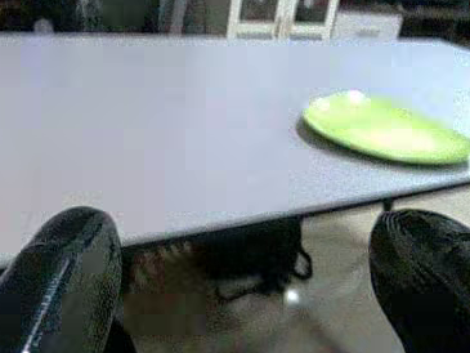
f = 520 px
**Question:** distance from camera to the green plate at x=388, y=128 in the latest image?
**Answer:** Around 25.9 inches.

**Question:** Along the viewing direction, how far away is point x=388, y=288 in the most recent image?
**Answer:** It's about 3.8 inches away.

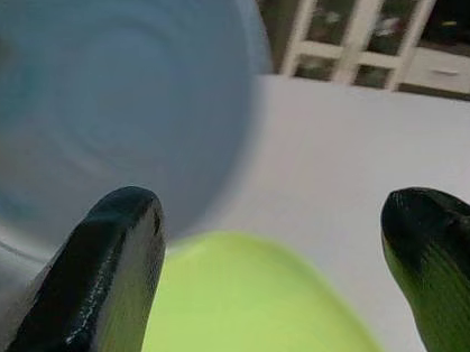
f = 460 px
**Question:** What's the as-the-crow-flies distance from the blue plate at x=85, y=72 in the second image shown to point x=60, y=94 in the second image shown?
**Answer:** roughly 0.7 inches

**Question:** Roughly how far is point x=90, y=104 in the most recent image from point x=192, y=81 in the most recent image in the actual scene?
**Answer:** Close to 2.2 inches.

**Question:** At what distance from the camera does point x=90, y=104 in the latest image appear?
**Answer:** I'd estimate 9.1 inches.

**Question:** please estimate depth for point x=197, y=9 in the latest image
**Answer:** About 8.0 inches from the camera.

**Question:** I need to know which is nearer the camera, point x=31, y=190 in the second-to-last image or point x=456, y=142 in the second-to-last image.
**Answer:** Should be point x=31, y=190 in the second-to-last image.

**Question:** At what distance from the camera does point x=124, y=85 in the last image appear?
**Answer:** Somewhere near 9.0 inches.

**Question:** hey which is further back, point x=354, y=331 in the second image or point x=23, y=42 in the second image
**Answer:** Point x=354, y=331 in the second image.

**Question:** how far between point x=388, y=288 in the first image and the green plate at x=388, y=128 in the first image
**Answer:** 23.2 inches

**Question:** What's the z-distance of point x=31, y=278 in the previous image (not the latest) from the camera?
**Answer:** It's roughly 2.7 inches from the lens.

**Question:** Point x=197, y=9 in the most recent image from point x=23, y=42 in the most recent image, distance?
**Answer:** About 3.5 inches, straight-line.

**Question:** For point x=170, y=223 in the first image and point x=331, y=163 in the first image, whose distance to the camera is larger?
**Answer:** It's point x=331, y=163 in the first image.

